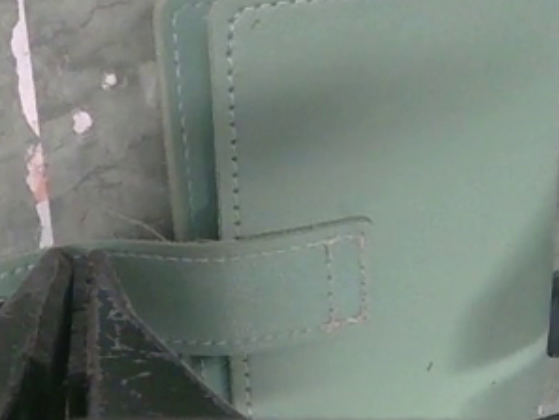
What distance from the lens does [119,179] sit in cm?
14.9

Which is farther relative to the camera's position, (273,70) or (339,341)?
(339,341)

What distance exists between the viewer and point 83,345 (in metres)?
0.097

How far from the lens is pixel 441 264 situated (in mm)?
163

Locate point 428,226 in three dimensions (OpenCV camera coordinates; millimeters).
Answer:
(26, 3, 158)

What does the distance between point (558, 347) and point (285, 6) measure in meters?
0.108

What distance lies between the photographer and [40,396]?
8.0 centimetres

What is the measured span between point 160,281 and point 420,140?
0.053m

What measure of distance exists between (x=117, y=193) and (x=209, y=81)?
0.030 meters

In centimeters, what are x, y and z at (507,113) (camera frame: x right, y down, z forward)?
(4.1, -1.8, 16.0)

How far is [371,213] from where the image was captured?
15.2cm

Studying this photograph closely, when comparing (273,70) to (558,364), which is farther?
(558,364)

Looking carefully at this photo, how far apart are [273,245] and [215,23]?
0.040 m

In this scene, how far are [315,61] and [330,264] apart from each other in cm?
3.6

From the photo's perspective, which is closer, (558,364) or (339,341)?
(339,341)

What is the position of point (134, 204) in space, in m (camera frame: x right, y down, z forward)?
(-0.027, -0.001, 0.152)

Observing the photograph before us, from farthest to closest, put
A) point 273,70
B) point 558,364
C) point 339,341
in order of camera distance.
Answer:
point 558,364, point 339,341, point 273,70

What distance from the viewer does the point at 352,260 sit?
5.99 inches

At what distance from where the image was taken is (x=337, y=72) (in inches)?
5.54

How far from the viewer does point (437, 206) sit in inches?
6.23

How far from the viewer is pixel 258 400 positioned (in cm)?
15.6

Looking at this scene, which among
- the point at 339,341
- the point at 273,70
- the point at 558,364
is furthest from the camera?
the point at 558,364
